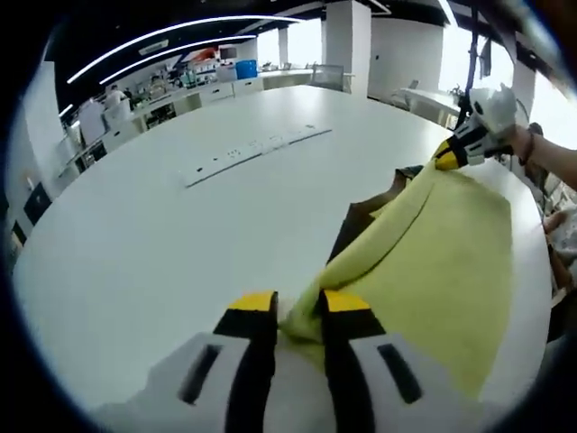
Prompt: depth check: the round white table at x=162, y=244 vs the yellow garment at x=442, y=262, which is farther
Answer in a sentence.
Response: The round white table is the more distant one.

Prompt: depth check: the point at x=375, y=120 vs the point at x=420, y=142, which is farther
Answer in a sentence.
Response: The point at x=375, y=120 is the more distant one.

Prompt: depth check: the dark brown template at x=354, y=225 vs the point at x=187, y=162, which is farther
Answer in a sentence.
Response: The point at x=187, y=162 is the more distant one.

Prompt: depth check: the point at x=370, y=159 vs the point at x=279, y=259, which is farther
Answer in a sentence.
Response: The point at x=370, y=159 is the more distant one.

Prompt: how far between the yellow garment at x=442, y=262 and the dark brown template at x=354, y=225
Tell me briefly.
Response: approx 0.097 meters

